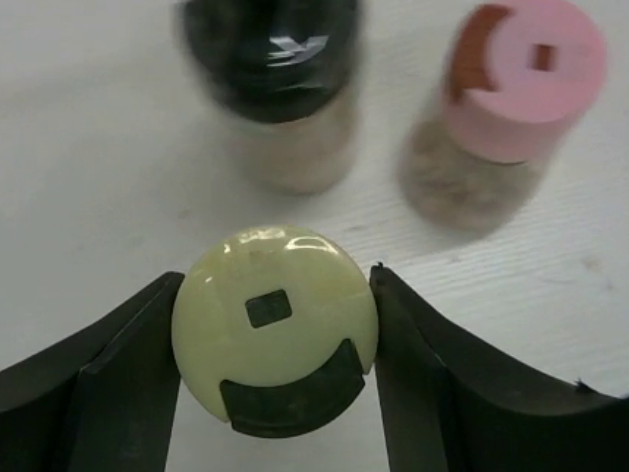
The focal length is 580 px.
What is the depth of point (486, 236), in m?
0.27
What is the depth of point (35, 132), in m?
0.31
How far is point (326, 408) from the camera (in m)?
0.13
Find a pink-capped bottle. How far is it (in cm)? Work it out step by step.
Pixel: (527, 65)
Edges: (441, 83), (562, 139)
Span in the image = √((562 - 441)² + (139 - 83)²) = 133 px
Real span ≈ 4.3 cm
Depth = focal length · real span / span in the image = 580 · 4.3 / 133 = 18.8 cm
